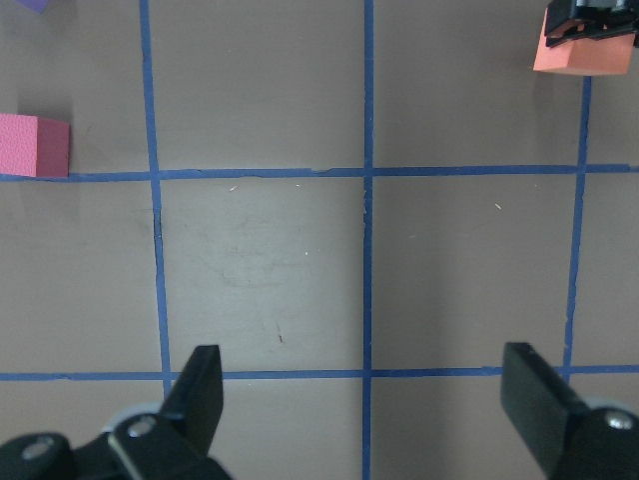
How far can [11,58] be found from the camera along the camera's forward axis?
0.502 metres

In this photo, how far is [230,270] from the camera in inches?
21.27

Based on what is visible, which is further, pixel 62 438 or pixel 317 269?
pixel 317 269

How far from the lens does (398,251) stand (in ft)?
1.765

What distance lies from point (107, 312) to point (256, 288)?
177 mm

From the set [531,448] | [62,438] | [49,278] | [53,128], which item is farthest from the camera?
[49,278]

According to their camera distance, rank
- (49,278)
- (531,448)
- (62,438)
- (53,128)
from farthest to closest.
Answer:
1. (49,278)
2. (53,128)
3. (531,448)
4. (62,438)

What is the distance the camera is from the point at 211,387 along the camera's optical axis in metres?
0.131

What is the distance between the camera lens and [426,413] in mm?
569

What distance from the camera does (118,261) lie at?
53.7cm

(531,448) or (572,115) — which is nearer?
(531,448)

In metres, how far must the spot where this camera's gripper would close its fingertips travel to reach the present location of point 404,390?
0.438

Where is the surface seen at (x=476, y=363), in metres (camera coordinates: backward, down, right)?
(-0.560, 0.150, 0.178)

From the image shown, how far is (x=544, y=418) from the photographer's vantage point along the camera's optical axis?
11.5 centimetres

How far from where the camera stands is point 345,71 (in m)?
0.507

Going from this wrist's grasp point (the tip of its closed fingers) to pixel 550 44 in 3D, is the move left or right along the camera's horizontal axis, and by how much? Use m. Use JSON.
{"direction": "right", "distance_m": 0.194}

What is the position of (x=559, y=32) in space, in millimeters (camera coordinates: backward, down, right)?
(-396, -176, 197)

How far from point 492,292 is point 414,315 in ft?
0.310

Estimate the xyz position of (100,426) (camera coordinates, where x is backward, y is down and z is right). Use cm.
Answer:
(-56.8, 22.9, -27.8)

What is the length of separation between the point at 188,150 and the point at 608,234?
0.488 meters

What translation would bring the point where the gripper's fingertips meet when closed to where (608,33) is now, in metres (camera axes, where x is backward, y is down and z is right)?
(-0.215, -0.204, 0.215)

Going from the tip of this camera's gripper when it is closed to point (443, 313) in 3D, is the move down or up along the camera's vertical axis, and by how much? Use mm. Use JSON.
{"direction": "down", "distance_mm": 49}

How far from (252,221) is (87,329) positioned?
0.235 m

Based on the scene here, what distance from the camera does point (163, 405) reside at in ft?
0.367

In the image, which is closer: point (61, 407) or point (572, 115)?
point (572, 115)

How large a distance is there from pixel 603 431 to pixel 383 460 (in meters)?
0.538

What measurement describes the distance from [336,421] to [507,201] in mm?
330
